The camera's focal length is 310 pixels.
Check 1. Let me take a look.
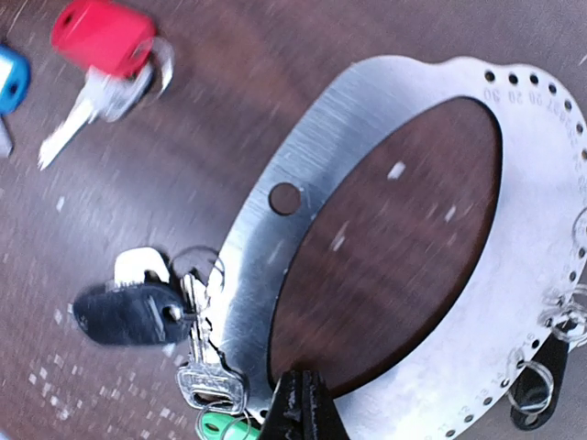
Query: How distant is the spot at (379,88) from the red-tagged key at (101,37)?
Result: 88 millimeters
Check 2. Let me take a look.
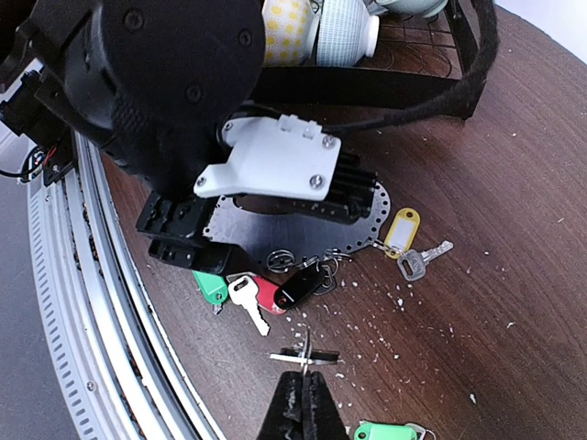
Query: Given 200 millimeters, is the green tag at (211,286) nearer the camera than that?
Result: nope
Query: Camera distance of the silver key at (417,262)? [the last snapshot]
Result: 244 millimeters
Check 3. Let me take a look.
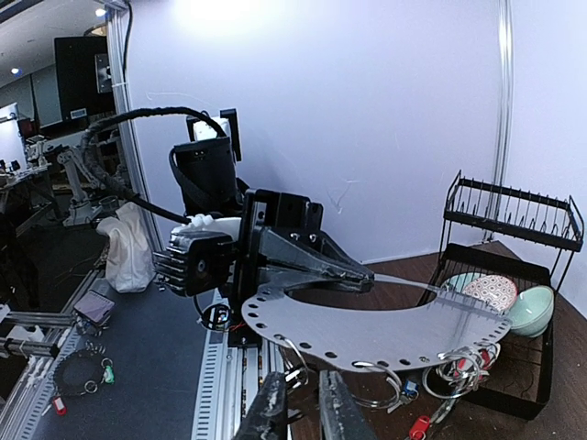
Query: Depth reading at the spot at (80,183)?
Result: 1116 millimeters
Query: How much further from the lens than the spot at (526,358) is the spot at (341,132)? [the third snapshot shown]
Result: 303 millimeters
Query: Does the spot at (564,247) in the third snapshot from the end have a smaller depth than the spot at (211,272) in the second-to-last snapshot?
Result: yep
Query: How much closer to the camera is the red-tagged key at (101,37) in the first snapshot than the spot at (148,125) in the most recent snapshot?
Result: 593 millimeters
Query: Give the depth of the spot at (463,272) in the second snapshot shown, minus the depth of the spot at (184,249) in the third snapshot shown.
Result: 76 millimeters
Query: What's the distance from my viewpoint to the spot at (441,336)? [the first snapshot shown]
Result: 90 millimeters
